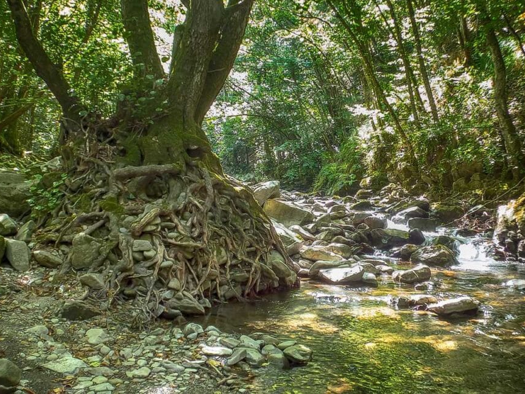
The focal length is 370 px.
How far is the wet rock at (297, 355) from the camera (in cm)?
373.4
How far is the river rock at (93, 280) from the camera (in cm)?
455.9
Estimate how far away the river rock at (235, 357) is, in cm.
356.8
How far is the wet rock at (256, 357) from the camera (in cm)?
361.4
